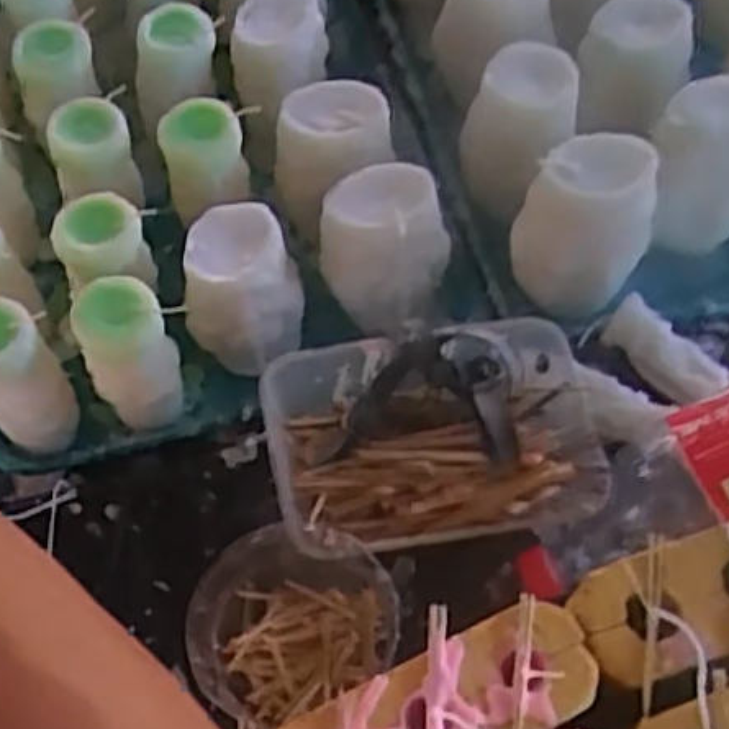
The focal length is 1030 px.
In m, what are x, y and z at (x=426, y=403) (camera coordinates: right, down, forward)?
(0.035, 0.023, 0.594)

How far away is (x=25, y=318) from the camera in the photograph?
1.952 feet

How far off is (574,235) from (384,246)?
11.4 centimetres

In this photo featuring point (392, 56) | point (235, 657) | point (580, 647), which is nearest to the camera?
point (580, 647)

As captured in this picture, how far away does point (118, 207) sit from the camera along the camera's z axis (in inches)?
24.83

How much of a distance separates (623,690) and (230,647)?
0.241 metres

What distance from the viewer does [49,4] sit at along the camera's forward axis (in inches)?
29.29

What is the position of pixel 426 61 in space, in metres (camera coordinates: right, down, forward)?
(0.047, -0.229, 0.797)

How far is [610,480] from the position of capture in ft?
1.786

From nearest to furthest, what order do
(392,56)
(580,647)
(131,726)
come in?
1. (131,726)
2. (580,647)
3. (392,56)

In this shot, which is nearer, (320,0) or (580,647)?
(580,647)

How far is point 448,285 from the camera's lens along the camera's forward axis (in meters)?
0.730

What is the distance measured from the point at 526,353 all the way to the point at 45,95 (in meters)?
0.392

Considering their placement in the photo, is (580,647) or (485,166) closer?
(580,647)

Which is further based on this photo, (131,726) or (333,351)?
(333,351)

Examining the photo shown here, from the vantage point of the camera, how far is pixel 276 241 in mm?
641

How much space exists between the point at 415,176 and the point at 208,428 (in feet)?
0.682

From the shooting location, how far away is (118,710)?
0.251 meters

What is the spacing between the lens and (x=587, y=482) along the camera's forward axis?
0.536 metres

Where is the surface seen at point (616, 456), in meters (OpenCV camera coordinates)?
(0.136, 0.050, 0.564)

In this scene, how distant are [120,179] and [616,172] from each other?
11.84 inches

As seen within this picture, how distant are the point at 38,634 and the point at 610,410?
0.417 metres

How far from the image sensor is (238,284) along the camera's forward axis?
61.3cm
